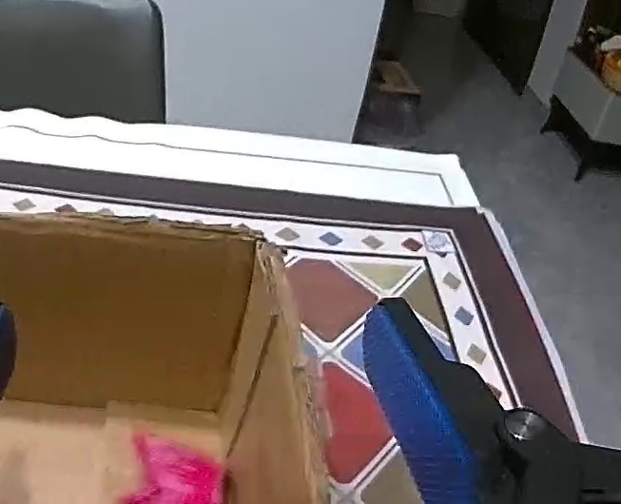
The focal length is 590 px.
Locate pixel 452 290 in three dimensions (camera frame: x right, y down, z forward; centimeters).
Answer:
(11.5, 3.3, 46.7)

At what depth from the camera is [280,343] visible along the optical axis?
0.727 feet

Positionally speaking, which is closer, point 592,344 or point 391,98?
point 592,344

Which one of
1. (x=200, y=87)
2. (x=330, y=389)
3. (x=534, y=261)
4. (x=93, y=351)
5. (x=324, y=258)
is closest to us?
(x=93, y=351)

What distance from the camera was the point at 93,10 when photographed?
53.8 centimetres

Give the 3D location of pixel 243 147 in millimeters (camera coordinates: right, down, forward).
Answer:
(-64, -100, 559)

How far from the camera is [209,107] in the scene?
1.379 m

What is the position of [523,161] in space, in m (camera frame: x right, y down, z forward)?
(0.839, -0.318, 2.171)

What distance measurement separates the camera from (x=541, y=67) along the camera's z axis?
245.4 cm

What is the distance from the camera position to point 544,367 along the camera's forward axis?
0.417 m

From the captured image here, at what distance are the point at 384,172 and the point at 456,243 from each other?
0.111 metres

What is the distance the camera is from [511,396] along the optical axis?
394 millimetres

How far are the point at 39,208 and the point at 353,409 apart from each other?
0.287 metres

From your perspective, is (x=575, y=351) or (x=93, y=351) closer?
(x=93, y=351)

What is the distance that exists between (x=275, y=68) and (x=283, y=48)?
0.055 meters

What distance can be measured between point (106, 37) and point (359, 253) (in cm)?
33.8

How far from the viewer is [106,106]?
0.568 metres

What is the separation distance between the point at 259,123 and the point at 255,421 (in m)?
1.240

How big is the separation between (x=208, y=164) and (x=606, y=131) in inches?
75.93

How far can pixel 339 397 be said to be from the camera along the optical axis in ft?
1.212

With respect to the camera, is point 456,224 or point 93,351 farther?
point 456,224

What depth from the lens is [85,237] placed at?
0.225m

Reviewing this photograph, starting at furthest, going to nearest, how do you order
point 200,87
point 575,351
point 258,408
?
point 575,351 > point 200,87 > point 258,408
